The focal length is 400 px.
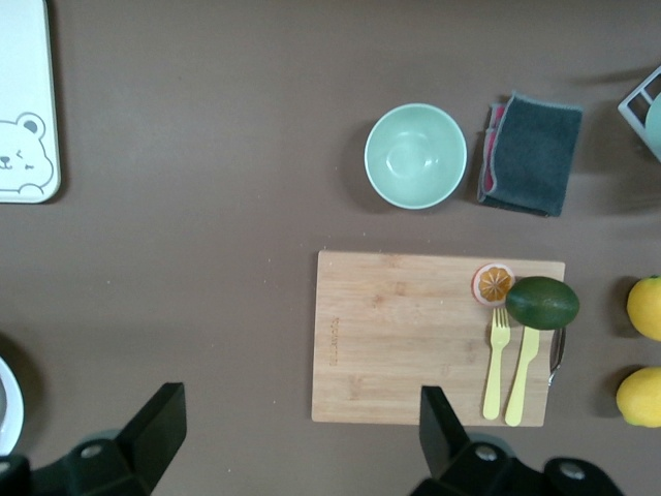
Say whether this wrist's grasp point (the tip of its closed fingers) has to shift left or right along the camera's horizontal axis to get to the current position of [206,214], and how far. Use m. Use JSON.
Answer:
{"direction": "left", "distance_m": 0.154}

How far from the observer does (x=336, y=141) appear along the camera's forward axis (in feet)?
1.673

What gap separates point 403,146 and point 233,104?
21.9cm

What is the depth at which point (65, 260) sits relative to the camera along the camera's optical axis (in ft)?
1.719

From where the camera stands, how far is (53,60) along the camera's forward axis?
0.488 m

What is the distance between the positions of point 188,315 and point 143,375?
0.109 metres

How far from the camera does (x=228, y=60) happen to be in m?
0.493

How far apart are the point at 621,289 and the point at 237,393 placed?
0.551 meters

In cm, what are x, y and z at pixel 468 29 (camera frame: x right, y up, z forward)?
(16.9, 27.5, 49.4)

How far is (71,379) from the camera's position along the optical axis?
54.7 centimetres

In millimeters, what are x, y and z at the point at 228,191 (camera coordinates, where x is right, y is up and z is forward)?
(-135, 75, 516)

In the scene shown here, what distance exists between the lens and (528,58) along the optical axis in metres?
0.500

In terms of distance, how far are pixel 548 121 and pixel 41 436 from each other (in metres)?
0.806

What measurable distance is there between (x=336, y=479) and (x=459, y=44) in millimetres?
616

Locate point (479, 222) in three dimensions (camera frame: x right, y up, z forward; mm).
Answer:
(194, 36, 528)

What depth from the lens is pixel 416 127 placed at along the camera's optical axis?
485 millimetres

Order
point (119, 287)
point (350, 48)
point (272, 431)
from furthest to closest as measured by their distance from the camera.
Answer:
1. point (272, 431)
2. point (119, 287)
3. point (350, 48)

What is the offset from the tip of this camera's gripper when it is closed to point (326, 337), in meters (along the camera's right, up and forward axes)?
(0.003, -0.057, 0.368)

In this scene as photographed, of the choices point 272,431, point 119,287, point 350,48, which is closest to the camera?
point 350,48

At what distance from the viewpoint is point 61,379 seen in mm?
547

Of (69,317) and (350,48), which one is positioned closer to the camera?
(350,48)

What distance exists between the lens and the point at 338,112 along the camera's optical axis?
0.505m

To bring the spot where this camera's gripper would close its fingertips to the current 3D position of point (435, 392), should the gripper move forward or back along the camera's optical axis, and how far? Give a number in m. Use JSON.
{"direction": "back", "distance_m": 0.027}

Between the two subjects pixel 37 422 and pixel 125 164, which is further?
pixel 37 422

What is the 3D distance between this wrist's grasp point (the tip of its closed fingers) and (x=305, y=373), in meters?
0.406

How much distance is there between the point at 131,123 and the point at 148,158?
4.7 centimetres

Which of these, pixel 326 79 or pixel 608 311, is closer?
pixel 326 79
